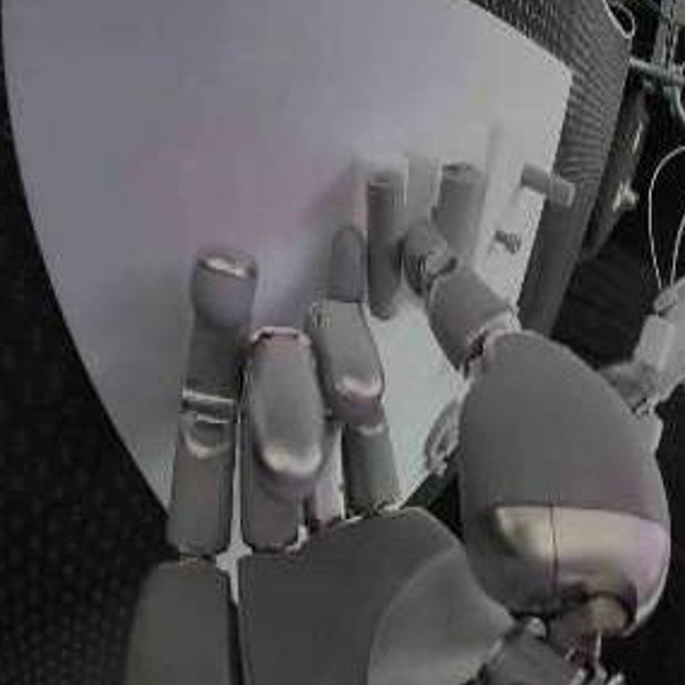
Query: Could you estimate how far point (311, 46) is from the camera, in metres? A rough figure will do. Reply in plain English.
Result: The camera is separated from point (311, 46) by 0.09 m.
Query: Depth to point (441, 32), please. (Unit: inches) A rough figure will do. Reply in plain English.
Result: The camera sees point (441, 32) at a depth of 5 in.
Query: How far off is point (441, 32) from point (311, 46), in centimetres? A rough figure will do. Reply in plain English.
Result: The estimated distance from point (441, 32) to point (311, 46) is 7 cm.
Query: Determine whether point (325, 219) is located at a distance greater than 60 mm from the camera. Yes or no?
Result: Yes
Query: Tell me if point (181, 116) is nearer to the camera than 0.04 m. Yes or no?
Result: No
